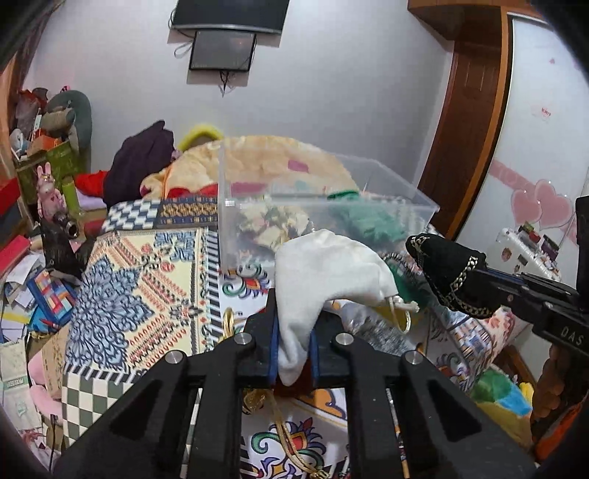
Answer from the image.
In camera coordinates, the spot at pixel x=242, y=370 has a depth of 0.07m.
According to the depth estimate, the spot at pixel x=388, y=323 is 0.14m from the camera.
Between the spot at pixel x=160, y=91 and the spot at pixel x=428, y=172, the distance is 2.53m.
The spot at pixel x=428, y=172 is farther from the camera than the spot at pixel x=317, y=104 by 0.56m.
